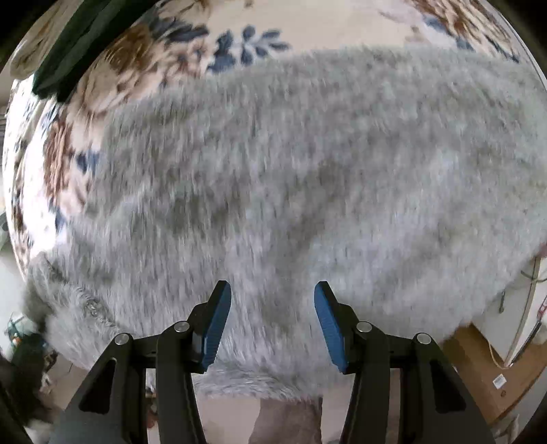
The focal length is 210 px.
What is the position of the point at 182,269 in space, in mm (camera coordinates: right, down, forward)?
(-77, 34, 157)

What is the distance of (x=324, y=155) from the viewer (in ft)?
0.409

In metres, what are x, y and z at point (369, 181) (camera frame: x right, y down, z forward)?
(0.060, -0.030, 0.123)

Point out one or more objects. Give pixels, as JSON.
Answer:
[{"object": "cardboard box", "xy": [479, 368]}, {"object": "dark green cloth", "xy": [75, 37]}, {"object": "pants", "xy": [94, 42]}]

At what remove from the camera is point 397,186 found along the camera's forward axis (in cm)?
12.0

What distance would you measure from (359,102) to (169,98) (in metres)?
0.146

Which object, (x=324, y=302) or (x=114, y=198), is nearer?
(x=324, y=302)

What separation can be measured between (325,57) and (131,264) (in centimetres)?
24.2

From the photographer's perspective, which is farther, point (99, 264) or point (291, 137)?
point (99, 264)

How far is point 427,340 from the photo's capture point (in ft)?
0.192

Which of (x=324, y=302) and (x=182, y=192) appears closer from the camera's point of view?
(x=324, y=302)

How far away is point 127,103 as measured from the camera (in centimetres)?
13.7

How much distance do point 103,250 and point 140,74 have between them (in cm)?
19.1

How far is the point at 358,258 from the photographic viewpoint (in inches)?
5.22

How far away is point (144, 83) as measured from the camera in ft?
0.421

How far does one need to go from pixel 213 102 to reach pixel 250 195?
7.6cm

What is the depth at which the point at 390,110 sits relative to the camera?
10.6 centimetres

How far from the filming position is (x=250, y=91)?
0.121 m
